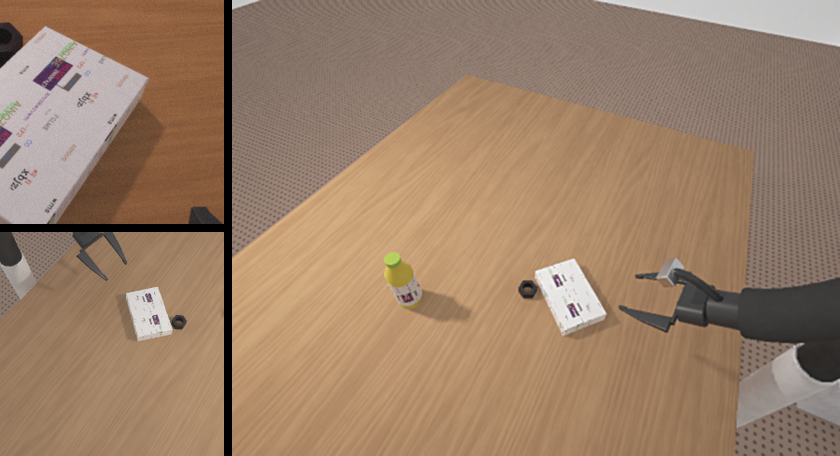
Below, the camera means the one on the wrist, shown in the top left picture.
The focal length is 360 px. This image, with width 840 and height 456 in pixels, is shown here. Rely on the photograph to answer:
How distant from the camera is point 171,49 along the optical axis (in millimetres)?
371

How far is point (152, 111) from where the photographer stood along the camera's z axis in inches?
12.57

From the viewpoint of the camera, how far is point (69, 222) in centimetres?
24.7

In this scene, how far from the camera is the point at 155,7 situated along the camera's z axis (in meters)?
0.407

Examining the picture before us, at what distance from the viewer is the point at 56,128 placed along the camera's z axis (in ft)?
0.834

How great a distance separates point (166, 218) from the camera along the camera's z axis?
0.264 metres
